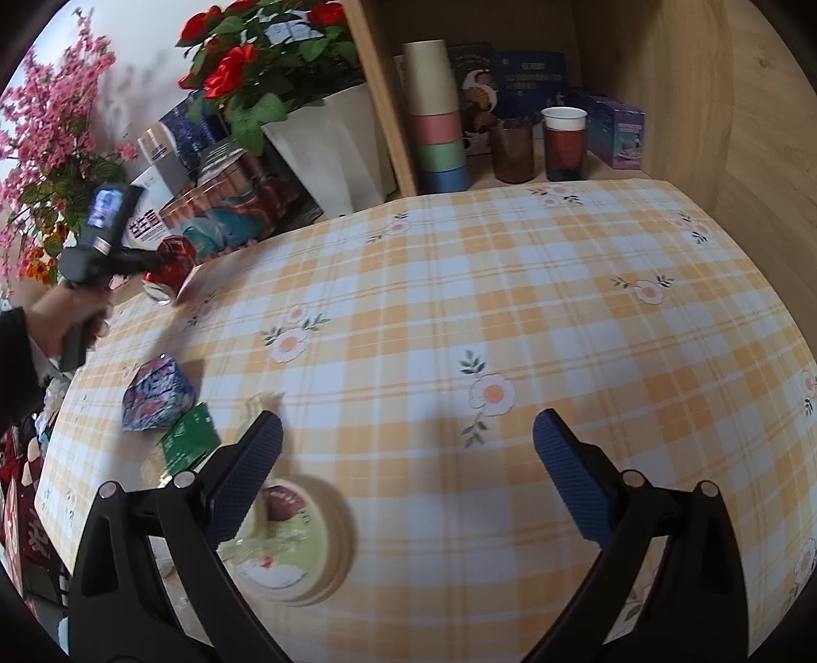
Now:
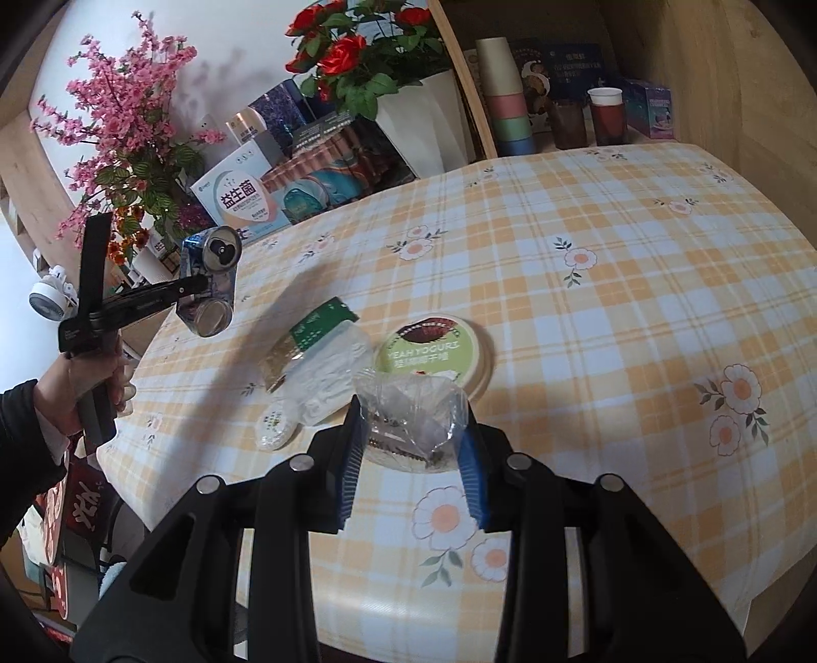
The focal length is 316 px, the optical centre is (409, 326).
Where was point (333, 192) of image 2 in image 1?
[228, 233]
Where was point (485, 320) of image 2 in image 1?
[349, 487]
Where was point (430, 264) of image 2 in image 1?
[299, 377]
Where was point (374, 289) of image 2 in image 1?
[239, 401]
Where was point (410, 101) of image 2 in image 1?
[310, 124]
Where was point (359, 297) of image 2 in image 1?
[224, 409]
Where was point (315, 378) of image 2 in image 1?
hidden
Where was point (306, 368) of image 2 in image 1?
hidden
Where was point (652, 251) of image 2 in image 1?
[600, 380]
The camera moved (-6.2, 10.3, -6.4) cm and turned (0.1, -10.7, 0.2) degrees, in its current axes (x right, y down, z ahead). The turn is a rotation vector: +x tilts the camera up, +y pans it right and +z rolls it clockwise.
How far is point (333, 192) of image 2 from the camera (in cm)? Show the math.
In image 1: (228, 233)
Lens distortion: too large to triangulate
Depth ~ 53.8 cm
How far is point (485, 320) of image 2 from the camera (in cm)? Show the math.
In image 1: (349, 487)
Lens distortion: too large to triangulate
Depth ~ 23.9 cm
